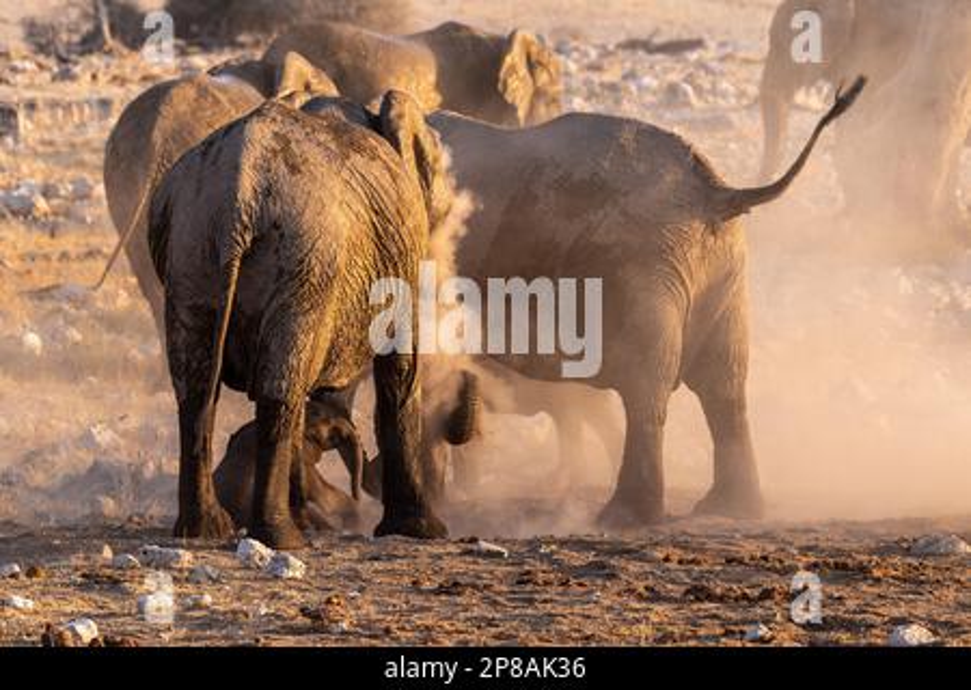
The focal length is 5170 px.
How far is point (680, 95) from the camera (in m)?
41.484
